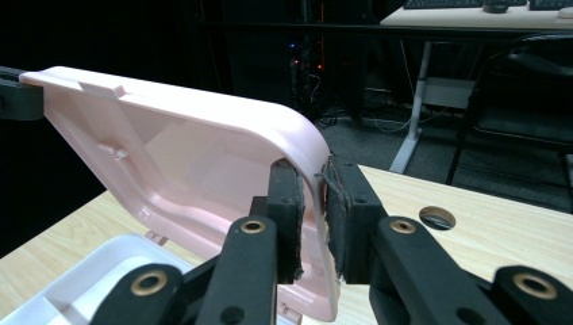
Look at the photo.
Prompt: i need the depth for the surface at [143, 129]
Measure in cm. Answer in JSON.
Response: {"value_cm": 18.9}

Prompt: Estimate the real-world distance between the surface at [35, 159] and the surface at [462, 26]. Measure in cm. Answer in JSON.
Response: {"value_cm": 152.5}

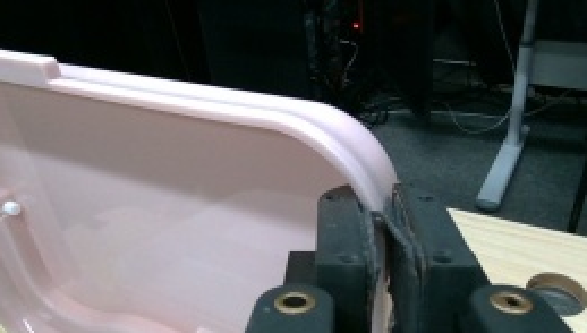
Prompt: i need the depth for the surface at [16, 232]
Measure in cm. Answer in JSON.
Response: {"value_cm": 23.1}

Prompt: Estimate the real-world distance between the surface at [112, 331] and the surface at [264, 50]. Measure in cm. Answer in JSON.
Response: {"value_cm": 148.4}

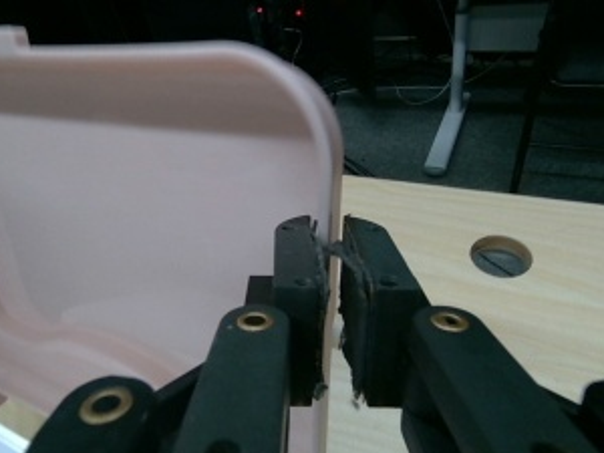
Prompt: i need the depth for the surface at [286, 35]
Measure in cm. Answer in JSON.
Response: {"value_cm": 186.1}

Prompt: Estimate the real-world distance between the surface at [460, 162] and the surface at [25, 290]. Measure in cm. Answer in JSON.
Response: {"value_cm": 149.1}

